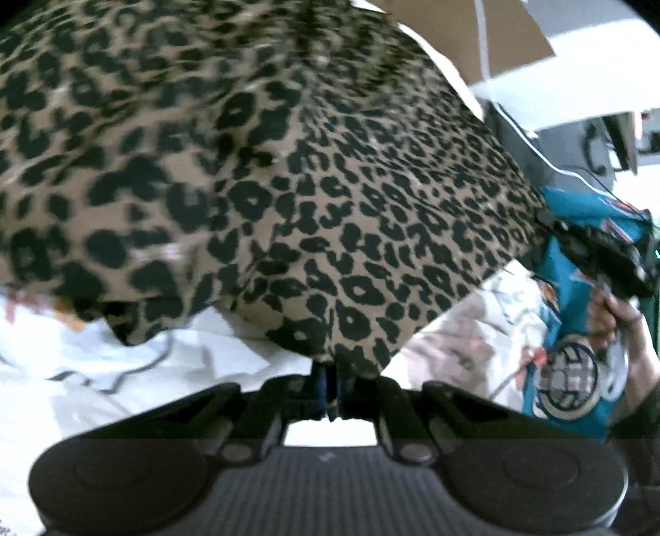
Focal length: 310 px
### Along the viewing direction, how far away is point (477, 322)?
37.1 centimeters.

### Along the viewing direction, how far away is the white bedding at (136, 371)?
14.2 centimeters.

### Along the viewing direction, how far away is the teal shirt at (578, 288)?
50.5 centimeters.

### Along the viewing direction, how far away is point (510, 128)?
46.0 centimeters.

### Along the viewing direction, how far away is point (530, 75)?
37.2 centimeters.

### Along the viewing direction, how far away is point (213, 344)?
17.1 centimeters.

